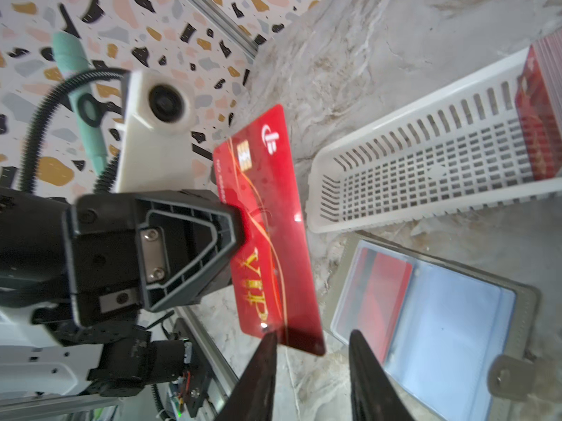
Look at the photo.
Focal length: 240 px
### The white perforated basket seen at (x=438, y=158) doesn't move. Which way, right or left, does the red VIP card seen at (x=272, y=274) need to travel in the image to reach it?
right

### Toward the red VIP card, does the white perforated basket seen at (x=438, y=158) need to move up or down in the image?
down

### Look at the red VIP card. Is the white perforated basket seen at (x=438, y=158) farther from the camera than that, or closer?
farther

